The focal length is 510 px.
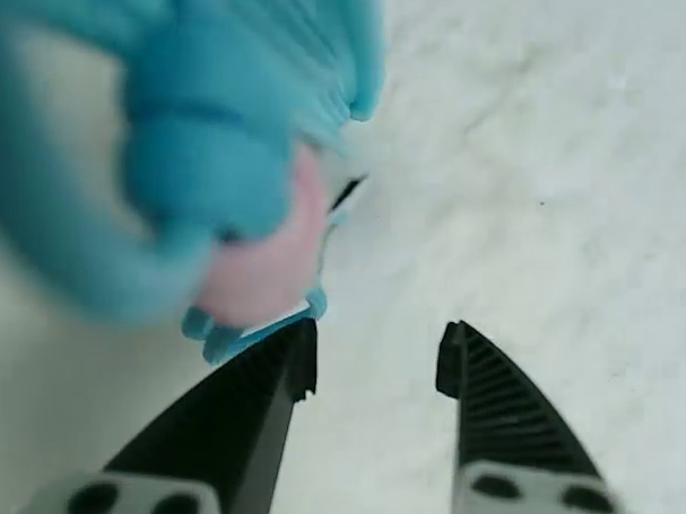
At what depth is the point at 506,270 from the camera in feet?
0.689

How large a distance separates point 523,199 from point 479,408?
0.135 metres

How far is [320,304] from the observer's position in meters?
0.200

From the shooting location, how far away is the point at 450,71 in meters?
0.210

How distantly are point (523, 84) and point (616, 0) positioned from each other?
0.190 ft

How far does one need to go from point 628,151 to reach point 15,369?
0.838 ft

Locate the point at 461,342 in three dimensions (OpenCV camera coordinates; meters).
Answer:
(0.028, 0.020, 0.123)

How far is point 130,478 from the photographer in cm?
7.6

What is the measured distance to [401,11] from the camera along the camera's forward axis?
209mm

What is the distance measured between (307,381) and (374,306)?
0.075 meters

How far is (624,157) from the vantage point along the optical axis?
0.716ft

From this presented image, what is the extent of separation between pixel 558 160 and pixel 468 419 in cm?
15.4

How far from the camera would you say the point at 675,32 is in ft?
0.735

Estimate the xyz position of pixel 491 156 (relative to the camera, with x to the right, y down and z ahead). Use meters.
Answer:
(0.061, -0.041, 0.211)

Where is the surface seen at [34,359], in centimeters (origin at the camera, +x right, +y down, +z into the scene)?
(-11.1, 3.7, 18.3)

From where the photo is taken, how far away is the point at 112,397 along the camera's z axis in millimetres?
186

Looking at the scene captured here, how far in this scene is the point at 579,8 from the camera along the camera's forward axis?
21.9cm

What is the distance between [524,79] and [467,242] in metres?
0.073
